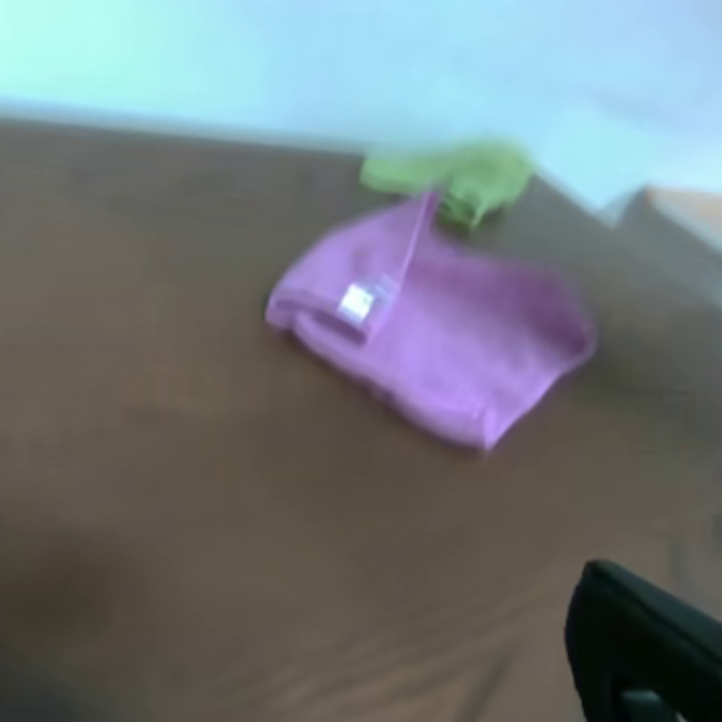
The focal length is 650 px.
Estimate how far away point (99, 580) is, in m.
0.273
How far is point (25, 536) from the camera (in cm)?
27.6
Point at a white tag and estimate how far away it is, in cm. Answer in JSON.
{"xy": [355, 301], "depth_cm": 45.5}
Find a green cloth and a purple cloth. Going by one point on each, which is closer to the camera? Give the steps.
Green cloth: at (482, 171), depth ≈ 78.5 cm
Purple cloth: at (454, 327), depth ≈ 54.3 cm
Comparison: 54.3 < 78.5
Closer: purple cloth
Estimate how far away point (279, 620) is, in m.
0.290
